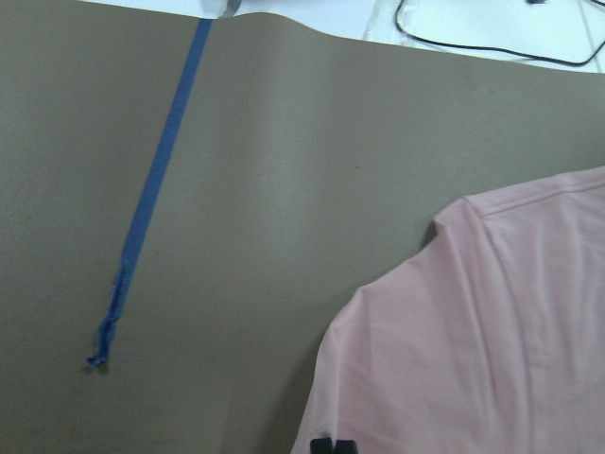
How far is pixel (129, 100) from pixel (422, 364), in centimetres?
24.2 centimetres
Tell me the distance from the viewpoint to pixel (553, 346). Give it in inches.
9.3 inches
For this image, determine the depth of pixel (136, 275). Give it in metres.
0.236 metres
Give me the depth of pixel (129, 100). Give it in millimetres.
289 millimetres
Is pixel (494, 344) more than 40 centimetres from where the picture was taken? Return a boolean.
false
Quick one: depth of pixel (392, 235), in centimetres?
26.0 centimetres
